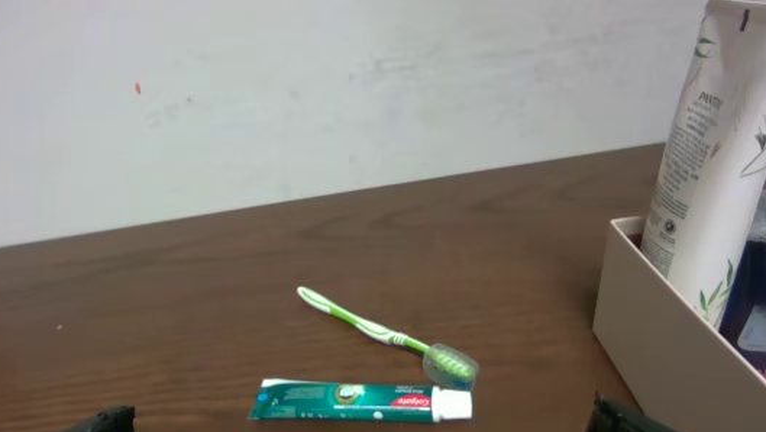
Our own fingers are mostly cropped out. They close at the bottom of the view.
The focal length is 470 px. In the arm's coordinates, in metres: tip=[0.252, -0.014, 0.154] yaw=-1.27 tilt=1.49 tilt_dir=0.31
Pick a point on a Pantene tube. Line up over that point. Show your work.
Pantene tube: at (752, 34)
Spot straight below the gripper: below the picture
Gap right in the picture: about 0.175 m
Gap up in the picture: about 0.157 m
Picture right, in the arm's axes = (cos(yaw), sin(yaw)) = (cos(-1.27), sin(-1.27)) = (0.296, -0.955)
Picture up, in the arm's axes = (-sin(yaw), cos(yaw)) = (0.955, 0.296)
Move = gap right * picture right + gap up * picture up = 0.175 * (0.296, -0.955) + 0.157 * (0.955, 0.296) = (0.202, -0.121) m
Target = tip + move = (0.252, -0.014) + (0.202, -0.121) = (0.454, -0.135) m
Distance to move = sqrt(0.202^2 + (-0.121)^2) = 0.235 m
Lined up to begin with (within 0.02 m)? 0.235 >= 0.02, so no
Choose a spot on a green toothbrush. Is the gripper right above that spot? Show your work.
Green toothbrush: at (451, 367)
Spot straight below the gripper: below the picture
Gap right in the picture: about 0.048 m
Gap up in the picture: about 0.163 m
Picture right, in the arm's axes = (cos(yaw), sin(yaw)) = (cos(-1.27), sin(-1.27)) = (0.296, -0.955)
Picture up, in the arm's axes = (-sin(yaw), cos(yaw)) = (0.955, 0.296)
Move = gap right * picture right + gap up * picture up = 0.048 * (0.296, -0.955) + 0.163 * (0.955, 0.296) = (0.170, 0.002) m
Target = tip + move = (0.252, -0.014) + (0.170, 0.002) = (0.422, -0.012) m
Distance to move = sqrt(0.170^2 + 0.002^2) = 0.170 m
Lined up (within 0.02 m)? 0.170 >= 0.02, so no
